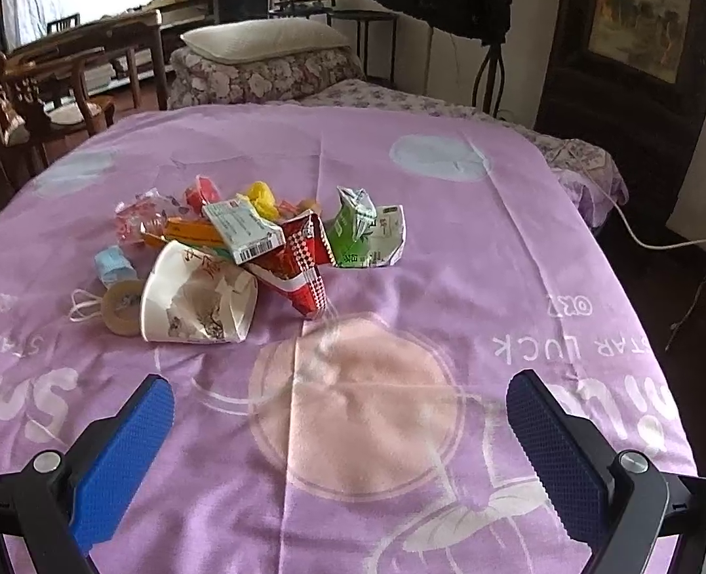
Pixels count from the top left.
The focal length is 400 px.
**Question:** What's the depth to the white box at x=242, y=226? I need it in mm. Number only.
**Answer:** 327

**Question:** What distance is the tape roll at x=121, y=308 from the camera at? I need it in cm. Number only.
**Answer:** 32.8

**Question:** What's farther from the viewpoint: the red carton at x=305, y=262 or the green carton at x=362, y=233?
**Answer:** green carton

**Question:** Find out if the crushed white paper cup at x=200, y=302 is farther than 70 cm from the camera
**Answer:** no

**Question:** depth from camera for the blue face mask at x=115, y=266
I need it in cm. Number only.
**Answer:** 33.6

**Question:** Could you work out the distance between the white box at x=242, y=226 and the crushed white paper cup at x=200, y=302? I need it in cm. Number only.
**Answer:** 7.2

